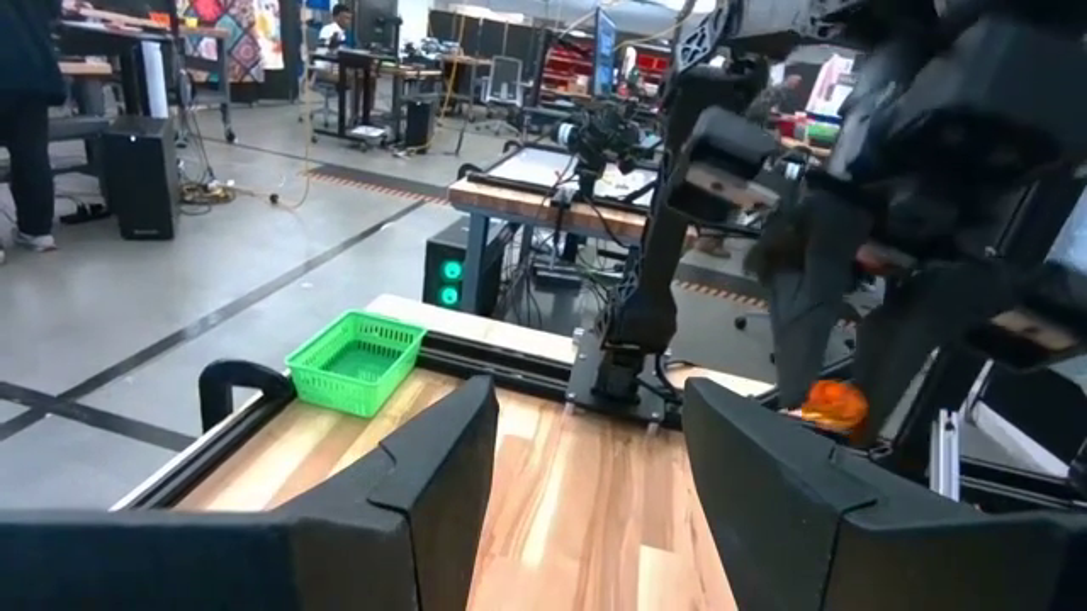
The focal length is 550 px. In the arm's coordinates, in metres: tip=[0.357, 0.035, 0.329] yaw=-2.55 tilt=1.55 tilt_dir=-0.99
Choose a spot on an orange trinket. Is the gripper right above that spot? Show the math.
Orange trinket: at (833, 404)
Spot straight below the gripper: below the picture
Offset right in the picture ≈ 0.104 m
Offset up in the picture ≈ 0.083 m
Picture right, in the arm's axes = (cos(yaw), sin(yaw)) = (cos(-2.55), sin(-2.55)) = (-0.830, -0.558)
Picture up, in the arm's axes = (-sin(yaw), cos(yaw)) = (0.558, -0.830)
Move = offset right × picture right + offset up × picture up = 0.104 × (-0.830, -0.558) + 0.083 × (0.558, -0.830) = (-0.040, -0.127) m
Target = tip + move = (0.357, 0.035) + (-0.040, -0.127) = (0.317, -0.092) m
Length of the move = √((-0.040)² + (-0.127)²) = 0.133 m
Lined up (within 0.02 m)? 0.133 ≥ 0.02, so no
